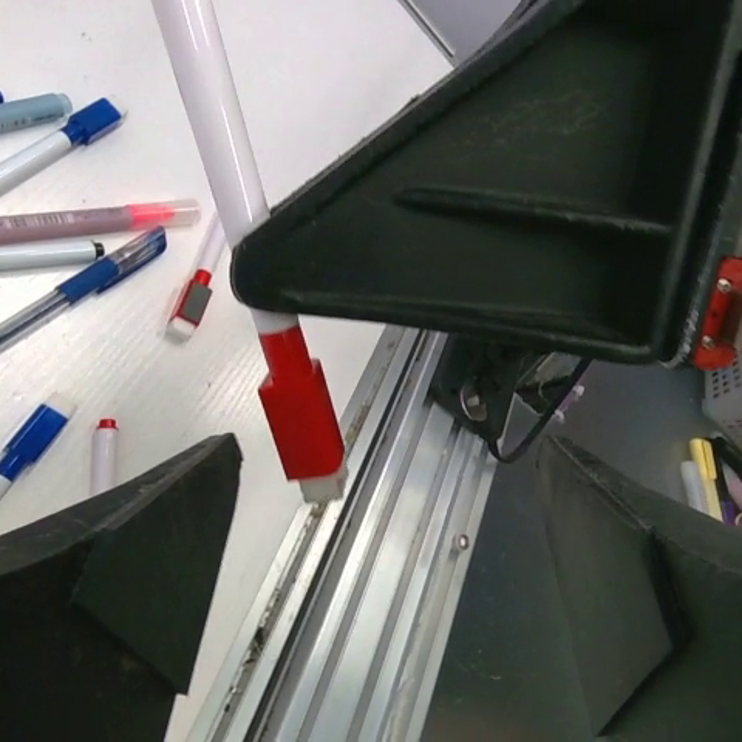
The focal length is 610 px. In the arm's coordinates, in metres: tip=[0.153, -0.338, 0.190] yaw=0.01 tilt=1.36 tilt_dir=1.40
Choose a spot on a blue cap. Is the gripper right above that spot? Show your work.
Blue cap: at (95, 119)
Going straight down, the gripper lands at: (148, 536)
Error right in the picture ≈ -0.066 m
Error up in the picture ≈ 0.199 m
Picture right, in the arm's axes = (cos(yaw), sin(yaw)) = (cos(0.01), sin(0.01)) = (1.000, 0.010)
Picture up, in the arm's axes = (-sin(yaw), cos(yaw)) = (-0.010, 1.000)
Move = error right × picture right + error up × picture up = -0.066 × (1.000, 0.010) + 0.199 × (-0.010, 1.000) = (-0.068, 0.198) m
Goal = tip + move = (0.153, -0.338) + (-0.068, 0.198) = (0.085, -0.140) m
Distance to move = √((-0.068)² + 0.198²) = 0.209 m
Lined up (within 0.02 m)? 0.209 ≥ 0.02, so no
